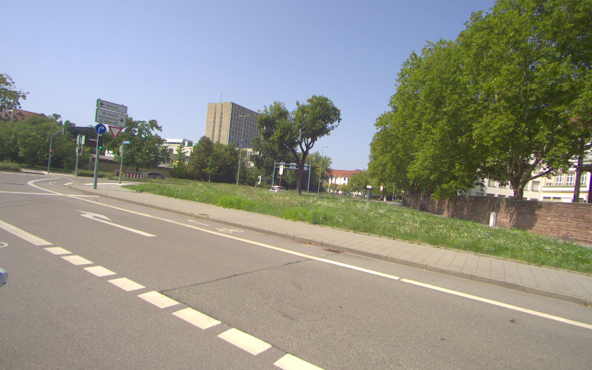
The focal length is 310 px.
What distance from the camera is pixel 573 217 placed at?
60.6 ft

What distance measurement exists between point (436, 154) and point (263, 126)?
1684 centimetres

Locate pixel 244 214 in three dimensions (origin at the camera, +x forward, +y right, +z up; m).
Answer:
(13.95, -2.33, -1.29)

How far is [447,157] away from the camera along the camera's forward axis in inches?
1145

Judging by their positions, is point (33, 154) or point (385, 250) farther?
point (33, 154)

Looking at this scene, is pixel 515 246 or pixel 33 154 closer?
pixel 515 246

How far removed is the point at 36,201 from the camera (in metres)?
11.4

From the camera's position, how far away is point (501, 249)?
32.4ft

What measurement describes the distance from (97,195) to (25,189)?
2.97 meters

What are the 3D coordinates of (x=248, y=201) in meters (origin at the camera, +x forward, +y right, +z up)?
(15.47, -2.38, -0.80)

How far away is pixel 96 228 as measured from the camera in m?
7.73

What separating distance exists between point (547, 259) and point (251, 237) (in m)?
8.73

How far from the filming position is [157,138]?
6070 cm

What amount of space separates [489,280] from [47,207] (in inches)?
515

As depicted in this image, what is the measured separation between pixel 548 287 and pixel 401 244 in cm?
413

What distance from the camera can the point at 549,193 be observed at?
203 feet

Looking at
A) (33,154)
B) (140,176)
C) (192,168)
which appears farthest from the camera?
(192,168)

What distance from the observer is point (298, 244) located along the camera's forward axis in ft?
29.9

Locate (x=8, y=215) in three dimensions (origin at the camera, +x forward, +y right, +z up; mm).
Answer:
(8007, -7395, -764)

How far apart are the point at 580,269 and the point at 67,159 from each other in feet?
210

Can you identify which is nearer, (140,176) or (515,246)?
(515,246)

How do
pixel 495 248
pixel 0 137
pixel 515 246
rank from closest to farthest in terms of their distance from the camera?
pixel 495 248 < pixel 515 246 < pixel 0 137

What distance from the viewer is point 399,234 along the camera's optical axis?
11.4 metres
